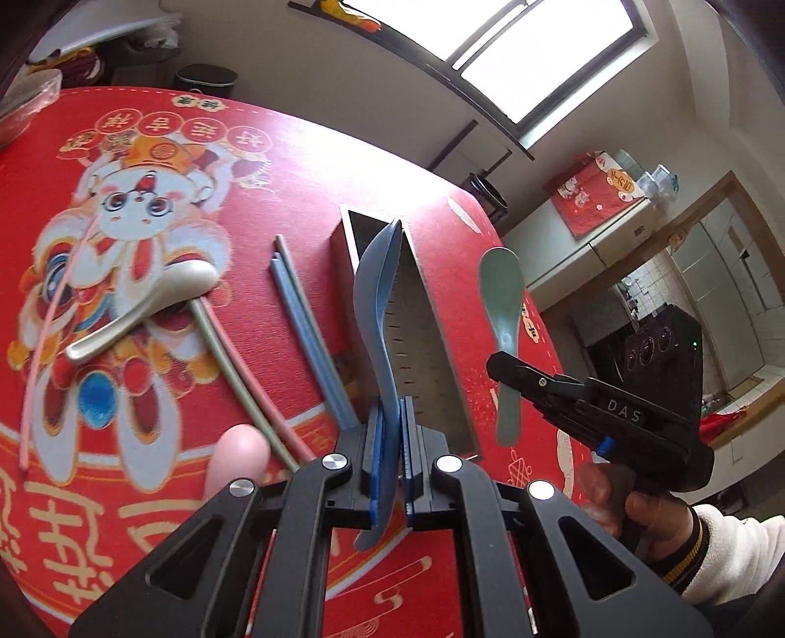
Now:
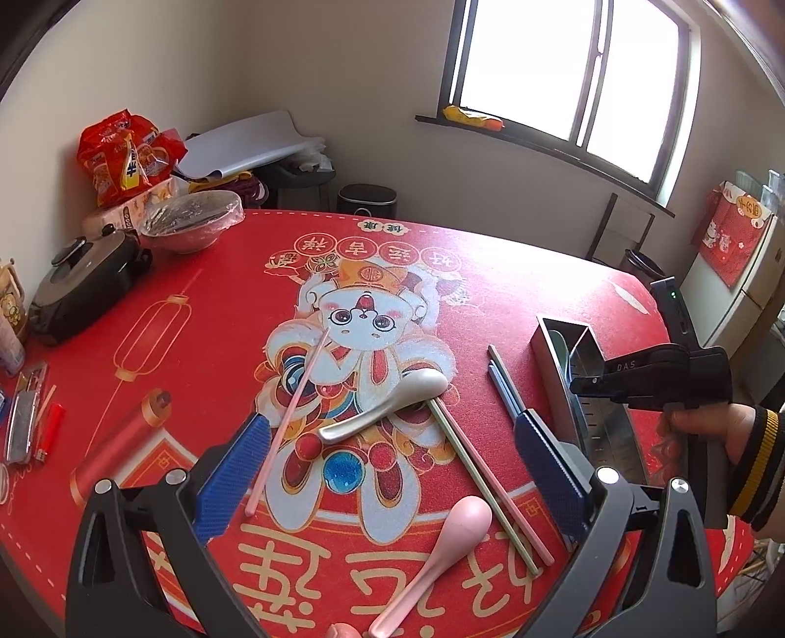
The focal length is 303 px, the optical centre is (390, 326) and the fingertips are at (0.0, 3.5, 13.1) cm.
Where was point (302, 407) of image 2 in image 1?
[58, 319]
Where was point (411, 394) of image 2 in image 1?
[169, 292]
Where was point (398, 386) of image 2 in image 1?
[156, 283]
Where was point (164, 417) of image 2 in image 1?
out of view
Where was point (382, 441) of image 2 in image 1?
[137, 356]
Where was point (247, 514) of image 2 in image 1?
[22, 468]
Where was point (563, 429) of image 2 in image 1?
[353, 339]
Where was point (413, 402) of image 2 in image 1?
[171, 302]
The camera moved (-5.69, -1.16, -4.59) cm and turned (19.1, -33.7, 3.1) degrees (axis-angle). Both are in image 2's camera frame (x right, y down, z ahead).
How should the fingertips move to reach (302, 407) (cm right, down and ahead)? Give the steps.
Same point in image 1: (58, 319)
Lens distortion: too large to triangulate
Estimated depth ≈ 27.2 cm
Right of the camera ≈ -8.3 cm
Down from the camera ≈ 7.7 cm
From the fingertips = (right, down, depth) − fingertips = (-8.3, 7.7, 27.2) − (0.0, 3.5, 13.1) = (-8.3, 4.2, 14.1) cm
Between the fingers? no
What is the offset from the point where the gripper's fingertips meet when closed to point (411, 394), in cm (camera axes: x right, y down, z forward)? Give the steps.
Same point in image 1: (169, 292)
Lens distortion: too large to triangulate
Estimated depth ≈ 28.3 cm
Right of the camera = (x − centre x) × depth ÷ focal length = (411 − 390) × 28.3 ÷ 303 = 2.0 cm
Down from the camera = (y − centre y) × depth ÷ focal length = (394 − 326) × 28.3 ÷ 303 = 6.4 cm
From the fingertips = (right, down, depth) − fingertips = (2.0, 6.4, 28.3) − (0.0, 3.5, 13.1) = (2.0, 2.9, 15.2) cm
Between the fingers? no
